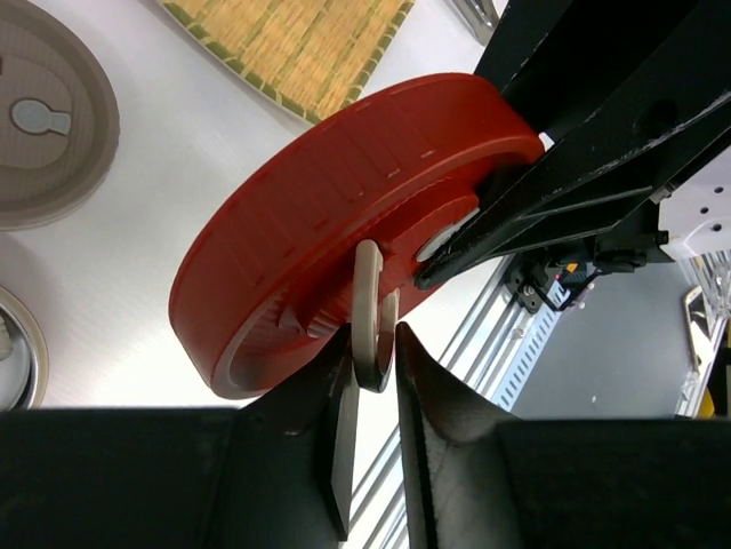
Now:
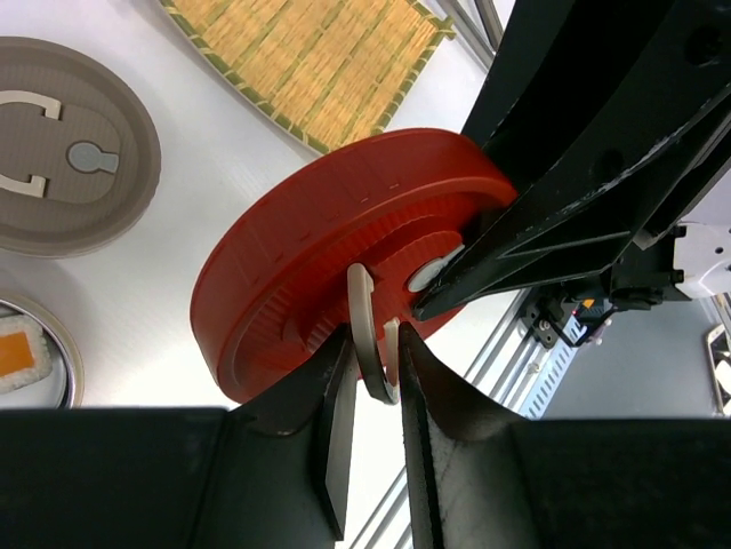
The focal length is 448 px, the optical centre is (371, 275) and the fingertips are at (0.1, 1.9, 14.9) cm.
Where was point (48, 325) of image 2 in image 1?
[4, 303]
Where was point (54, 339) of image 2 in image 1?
[11, 317]
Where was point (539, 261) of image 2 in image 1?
[544, 221]
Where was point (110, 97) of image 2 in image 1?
[56, 49]
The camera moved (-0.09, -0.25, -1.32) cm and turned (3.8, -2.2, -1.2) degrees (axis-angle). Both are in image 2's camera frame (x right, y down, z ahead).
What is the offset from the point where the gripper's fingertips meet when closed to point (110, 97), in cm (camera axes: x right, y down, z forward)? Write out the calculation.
Match in image 1: (56, 49)
Lens distortion: small
Corrected for the turn = (56, 49) rotated by (-3.8, 2.2, 1.2) degrees = (94, 84)
Parallax in x = 94 − 110 = -16 px
Pixels from centre = 94 − 371 = -277 px
Depth = (focal length × move right − pixels from centre × move ahead) ÷ parallax = (448 × (-0.09) − (-277) × (-1.32)) ÷ (-16) = (-40.32 − 365.64) ÷ (-16) = -405.96 ÷ (-16) = 25.4 cm
Right of the camera ≈ -15.0 cm
Down from the camera ≈ -10.2 cm
From the fingertips = (right, down, depth) − fingertips = (-15.0, -10.2, 25.4) − (0.1, 1.9, 14.9) = (-15.1, -12.1, 10.5) cm
Is that point where the fingertips would close? no
